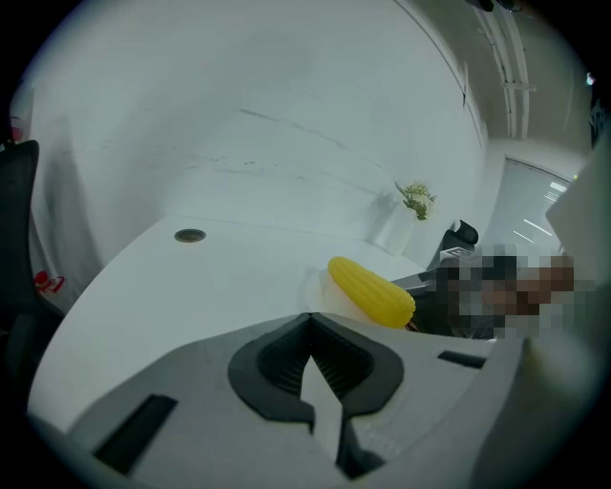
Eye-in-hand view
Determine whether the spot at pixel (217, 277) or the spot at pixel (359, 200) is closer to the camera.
Of the two, the spot at pixel (217, 277) and the spot at pixel (359, 200), the one nearest the camera is the spot at pixel (217, 277).

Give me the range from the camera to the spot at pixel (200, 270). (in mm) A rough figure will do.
Seen from the camera, the spot at pixel (200, 270) lies at a depth of 204mm.

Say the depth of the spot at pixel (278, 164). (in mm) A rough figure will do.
In camera coordinates, the spot at pixel (278, 164) has a depth of 389mm.

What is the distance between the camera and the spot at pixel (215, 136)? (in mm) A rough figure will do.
The spot at pixel (215, 136) appears at a camera distance of 292mm.

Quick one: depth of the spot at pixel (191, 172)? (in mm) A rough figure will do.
In this image, the depth of the spot at pixel (191, 172) is roughly 310mm.

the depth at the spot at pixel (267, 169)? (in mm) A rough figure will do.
The estimated depth of the spot at pixel (267, 169) from the camera is 385mm.

